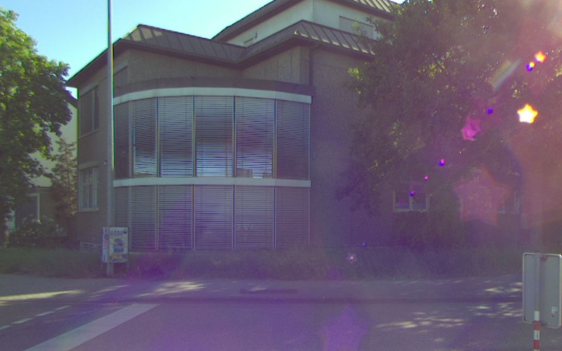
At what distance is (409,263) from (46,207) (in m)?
24.7

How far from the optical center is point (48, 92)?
28148 millimetres

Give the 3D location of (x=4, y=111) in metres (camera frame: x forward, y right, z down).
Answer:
(27.28, -11.82, -2.61)

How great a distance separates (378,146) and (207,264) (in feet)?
24.8

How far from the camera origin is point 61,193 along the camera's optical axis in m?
33.8

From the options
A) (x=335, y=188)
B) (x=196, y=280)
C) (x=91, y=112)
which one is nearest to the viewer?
(x=196, y=280)

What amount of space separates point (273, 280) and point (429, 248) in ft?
16.1

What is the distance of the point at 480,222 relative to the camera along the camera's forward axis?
2036cm

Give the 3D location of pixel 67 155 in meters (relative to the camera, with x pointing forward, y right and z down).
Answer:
(39.38, -13.45, -1.11)

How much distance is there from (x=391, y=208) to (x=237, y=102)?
8.51m

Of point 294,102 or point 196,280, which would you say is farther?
point 294,102

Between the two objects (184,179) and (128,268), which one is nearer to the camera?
(128,268)

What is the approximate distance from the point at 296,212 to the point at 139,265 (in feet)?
26.2

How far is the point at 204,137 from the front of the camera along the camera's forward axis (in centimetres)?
2207

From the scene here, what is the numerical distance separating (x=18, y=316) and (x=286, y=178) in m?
13.4

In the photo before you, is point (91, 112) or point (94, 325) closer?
point (94, 325)

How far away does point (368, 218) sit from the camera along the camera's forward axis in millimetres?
24815

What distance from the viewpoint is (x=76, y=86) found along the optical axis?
32.7 metres

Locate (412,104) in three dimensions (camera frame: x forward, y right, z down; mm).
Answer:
(14907, 3528, -1855)

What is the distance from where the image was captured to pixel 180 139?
22.3 metres

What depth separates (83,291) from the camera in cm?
1227

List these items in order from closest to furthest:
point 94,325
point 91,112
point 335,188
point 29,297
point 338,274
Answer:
1. point 94,325
2. point 29,297
3. point 338,274
4. point 335,188
5. point 91,112

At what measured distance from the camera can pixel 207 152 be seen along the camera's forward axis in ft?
72.1
